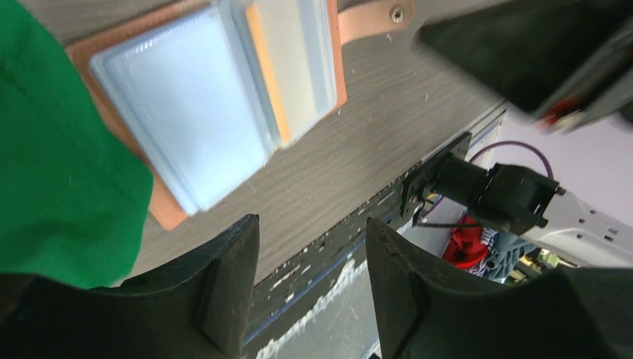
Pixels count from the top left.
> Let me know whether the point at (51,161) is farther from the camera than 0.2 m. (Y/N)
N.
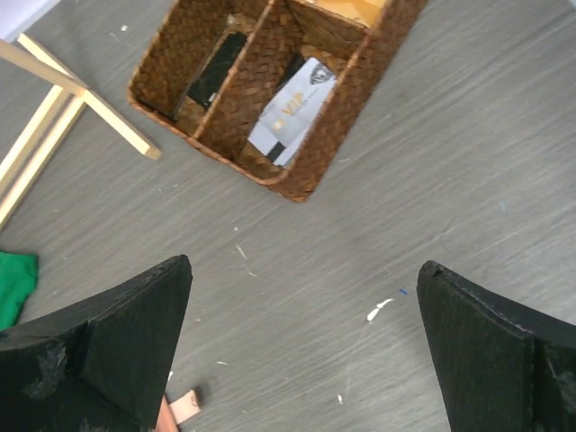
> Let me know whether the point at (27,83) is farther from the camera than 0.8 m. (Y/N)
N.
